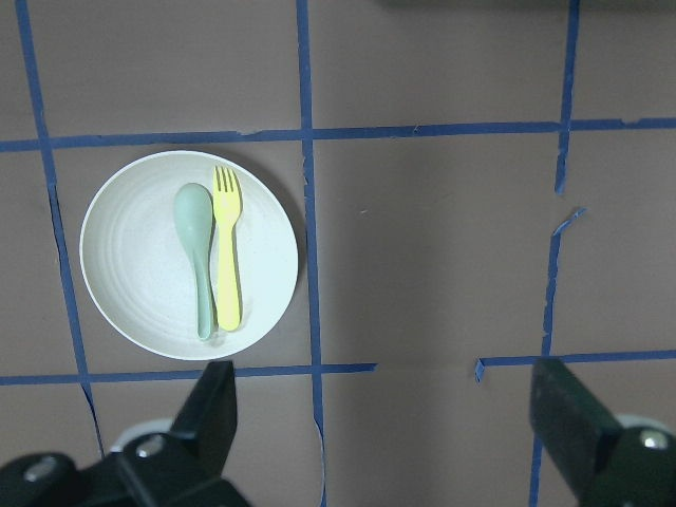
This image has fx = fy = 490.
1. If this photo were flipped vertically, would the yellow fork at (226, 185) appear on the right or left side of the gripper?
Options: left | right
left
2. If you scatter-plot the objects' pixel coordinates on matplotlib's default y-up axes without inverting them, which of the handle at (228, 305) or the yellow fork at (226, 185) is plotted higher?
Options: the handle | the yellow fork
the handle
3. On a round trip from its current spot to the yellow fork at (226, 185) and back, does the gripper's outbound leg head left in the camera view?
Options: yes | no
yes
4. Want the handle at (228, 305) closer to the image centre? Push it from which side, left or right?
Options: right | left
left
